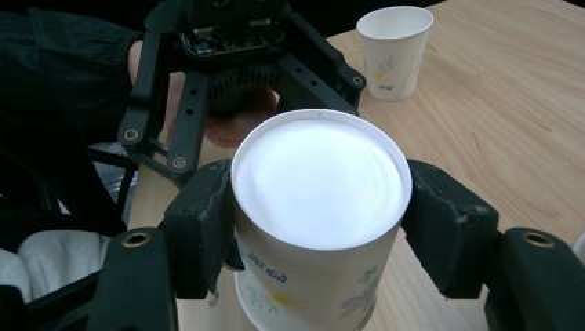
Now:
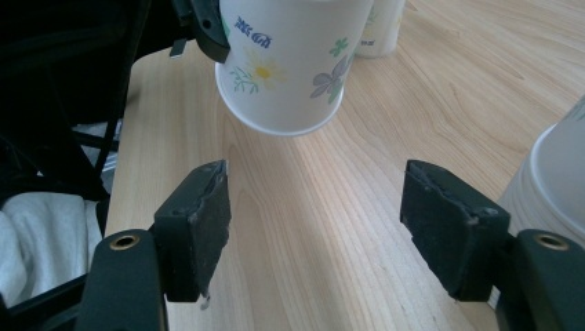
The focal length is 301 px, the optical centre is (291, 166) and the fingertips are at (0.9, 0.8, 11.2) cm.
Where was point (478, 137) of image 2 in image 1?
[502, 195]
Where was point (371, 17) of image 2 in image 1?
[390, 64]
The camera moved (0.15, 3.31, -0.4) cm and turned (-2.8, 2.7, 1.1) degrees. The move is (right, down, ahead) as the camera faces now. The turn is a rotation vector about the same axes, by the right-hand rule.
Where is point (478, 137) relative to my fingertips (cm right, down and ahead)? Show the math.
Same point in image 1: (502, 195)
Lens distortion: small
Corrected for the turn = (502, 195) rotated by (2.8, -2.7, -1.1) degrees = (481, 176)
Parallax in y = 176 - 137 = 39 px
Pixels from centre = 176 - 166 = 10 px
Depth = (focal length * move down - pixels from centre * move ahead) / parallax = (301 * 3.31 - 10 * (-0.4)) / 39 = (996.31 - (-4)) / 39 = 1000.31 / 39 = 25.6 cm
Right of the camera ≈ 16.1 cm
Down from the camera ≈ -2.5 cm
From the fingertips = (right, down, depth) - fingertips = (16.1, -2.5, 25.6) - (0.9, 0.8, 11.2) = (15.2, -3.3, 14.4) cm
Is that point where the fingertips would close? no
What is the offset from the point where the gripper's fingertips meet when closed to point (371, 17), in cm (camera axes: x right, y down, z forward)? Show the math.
Same point in image 1: (390, 64)
Lens distortion: small
Corrected for the turn = (390, 64) rotated by (2.8, -2.7, -1.1) degrees = (374, 47)
Parallax in y = 47 - 17 = 30 px
Pixels from centre = 47 - 166 = -119 px
Depth = (focal length * move down - pixels from centre * move ahead) / parallax = (301 * 3.31 - (-119) * (-0.4)) / 30 = (996.31 - 47.6) / 30 = 948.71 / 30 = 31.6 cm
Right of the camera ≈ 8.6 cm
Down from the camera ≈ -15.8 cm
From the fingertips = (right, down, depth) - fingertips = (8.6, -15.8, 31.6) - (0.9, 0.8, 11.2) = (7.7, -16.6, 20.4) cm
Is that point where the fingertips would close? no
